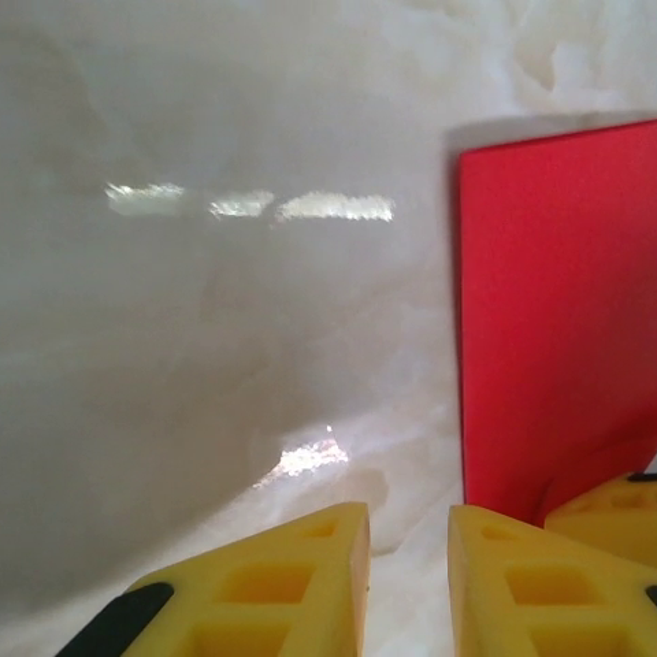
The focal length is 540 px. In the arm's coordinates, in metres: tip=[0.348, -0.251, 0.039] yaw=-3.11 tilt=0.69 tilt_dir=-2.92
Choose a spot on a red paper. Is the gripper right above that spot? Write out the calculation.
Red paper: at (574, 219)
Where the gripper would land: (338, 470)
Gap right in the picture ≈ 0.066 m
Gap up in the picture ≈ 0.046 m
Picture right, in the arm's axes = (cos(yaw), sin(yaw)) = (cos(-3.11), sin(-3.11)) = (-1.000, -0.032)
Picture up, in the arm's axes = (-sin(yaw), cos(yaw)) = (0.032, -1.000)
Move = gap right × picture right + gap up × picture up = 0.066 × (-1.000, -0.032) + 0.046 × (0.032, -1.000) = (-0.065, -0.048) m
Goal = tip + move = (0.348, -0.251) + (-0.065, -0.048) = (0.283, -0.299) m
Length of the move = √((-0.065)² + (-0.048)²) = 0.081 m
Lined up (within 0.02 m)? 0.081 ≥ 0.02, so no
